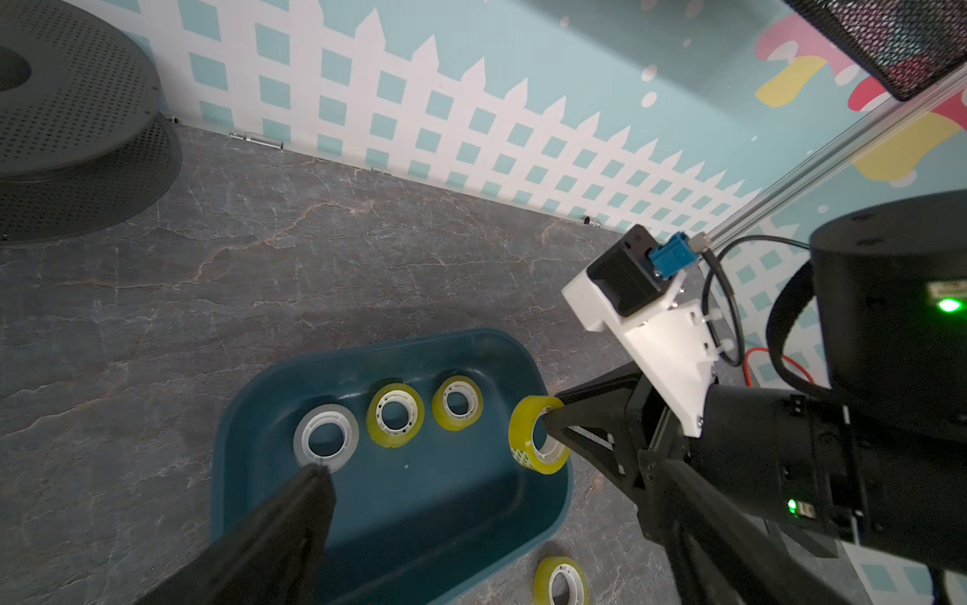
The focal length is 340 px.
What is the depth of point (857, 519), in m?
0.13
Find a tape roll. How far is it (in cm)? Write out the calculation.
Location: (455, 421)
Endpoints: (434, 414), (480, 391)
Size in pixels = sqrt((480 - 434)^2 + (414 - 391)^2) = 51 px
Actual size: about 5.0 cm
Depth = focal length * actual size / size in pixels = 340 * 5.0 / 51 = 33.3 cm
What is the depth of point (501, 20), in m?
0.36
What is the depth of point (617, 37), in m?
0.39
